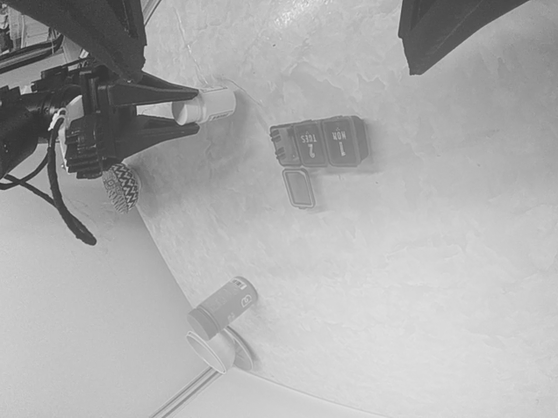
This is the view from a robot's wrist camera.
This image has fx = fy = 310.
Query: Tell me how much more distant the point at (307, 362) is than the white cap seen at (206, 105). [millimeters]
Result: Approximately 203 mm.
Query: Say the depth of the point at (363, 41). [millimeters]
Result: The depth is 206 mm.
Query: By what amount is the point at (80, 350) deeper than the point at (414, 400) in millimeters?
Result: Estimated 231 mm.
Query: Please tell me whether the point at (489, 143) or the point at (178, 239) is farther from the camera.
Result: The more distant is the point at (178, 239).
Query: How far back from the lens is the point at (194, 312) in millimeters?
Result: Roughly 415 mm from the viewpoint.
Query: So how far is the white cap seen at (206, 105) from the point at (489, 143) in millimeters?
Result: Close to 240 mm.
